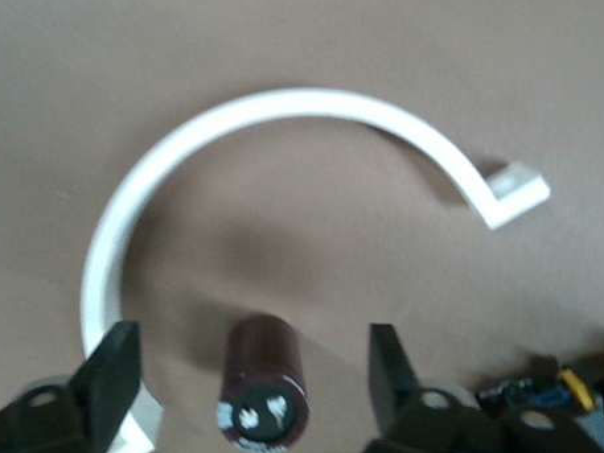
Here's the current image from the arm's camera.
Up/down (gripper camera) from the tool axis to the capacitor at x=262, y=407 = down
lateral move to align with the capacitor at x=262, y=407 = right by 0.3cm
